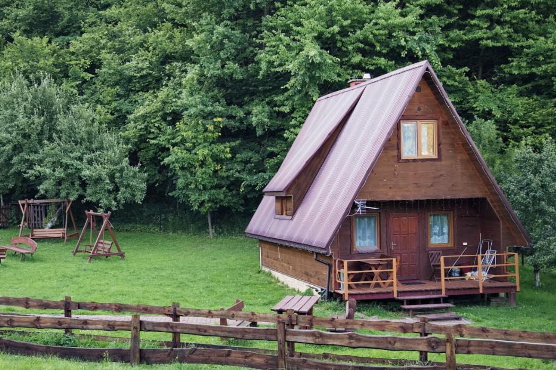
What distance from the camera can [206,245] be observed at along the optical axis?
31705 millimetres

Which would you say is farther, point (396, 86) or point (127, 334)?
point (396, 86)

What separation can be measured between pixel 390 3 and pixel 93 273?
20.2 m

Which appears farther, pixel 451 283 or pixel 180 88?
pixel 180 88

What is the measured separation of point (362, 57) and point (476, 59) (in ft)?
27.8

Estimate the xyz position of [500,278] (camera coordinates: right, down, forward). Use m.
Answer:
(7.60, 3.22, 20.12)

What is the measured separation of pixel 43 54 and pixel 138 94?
7.21 m

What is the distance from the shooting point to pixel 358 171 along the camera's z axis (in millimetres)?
17603

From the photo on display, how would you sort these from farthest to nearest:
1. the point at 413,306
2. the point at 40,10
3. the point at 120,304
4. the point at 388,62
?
the point at 40,10, the point at 388,62, the point at 413,306, the point at 120,304

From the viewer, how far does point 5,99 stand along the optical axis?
109 feet

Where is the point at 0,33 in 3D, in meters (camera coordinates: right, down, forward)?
(-20.81, -11.36, 43.43)

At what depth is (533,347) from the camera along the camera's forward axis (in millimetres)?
8784

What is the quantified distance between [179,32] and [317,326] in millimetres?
31814

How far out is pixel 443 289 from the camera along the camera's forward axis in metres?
17.5

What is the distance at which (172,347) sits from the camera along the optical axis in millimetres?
10952

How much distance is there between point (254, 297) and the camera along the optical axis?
1829 cm

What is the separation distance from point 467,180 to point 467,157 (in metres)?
0.76

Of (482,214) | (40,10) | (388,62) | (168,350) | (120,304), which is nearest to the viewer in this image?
(168,350)

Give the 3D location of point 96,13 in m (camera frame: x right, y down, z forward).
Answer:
(-13.84, -13.10, 44.41)

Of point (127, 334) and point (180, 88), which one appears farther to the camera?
point (180, 88)

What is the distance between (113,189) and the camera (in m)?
32.3

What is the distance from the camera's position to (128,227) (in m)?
36.5

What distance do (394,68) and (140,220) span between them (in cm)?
1821
